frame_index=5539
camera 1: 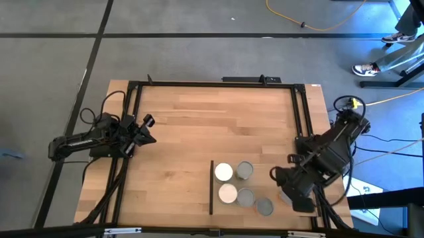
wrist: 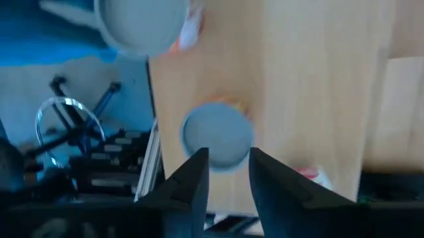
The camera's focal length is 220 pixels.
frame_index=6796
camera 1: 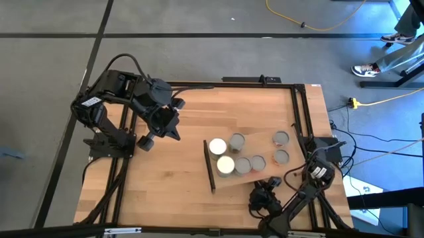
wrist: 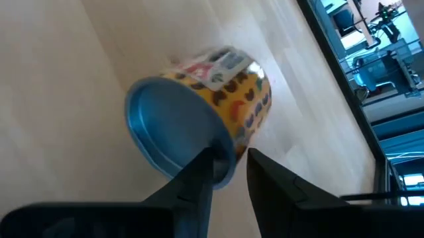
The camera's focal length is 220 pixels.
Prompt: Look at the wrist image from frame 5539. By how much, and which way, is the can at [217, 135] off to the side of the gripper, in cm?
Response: 0.6 cm left

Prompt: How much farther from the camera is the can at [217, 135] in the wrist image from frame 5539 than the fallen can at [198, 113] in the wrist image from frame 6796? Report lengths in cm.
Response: 8.8 cm

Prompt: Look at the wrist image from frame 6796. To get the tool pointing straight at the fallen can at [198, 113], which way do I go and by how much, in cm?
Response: 1.7 cm left and 2.3 cm up

